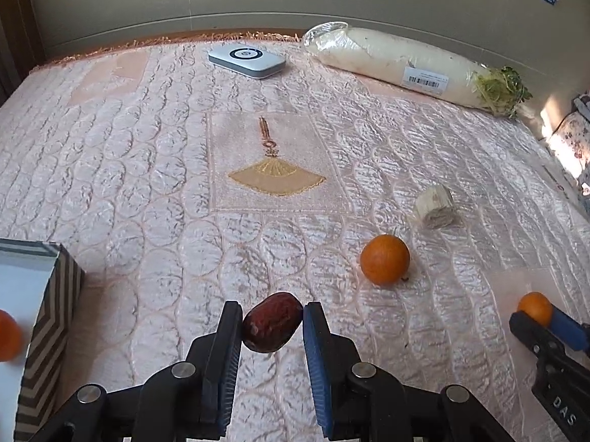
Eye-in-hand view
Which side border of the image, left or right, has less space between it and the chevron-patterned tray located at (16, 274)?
left
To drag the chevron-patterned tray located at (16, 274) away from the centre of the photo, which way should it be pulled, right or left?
left
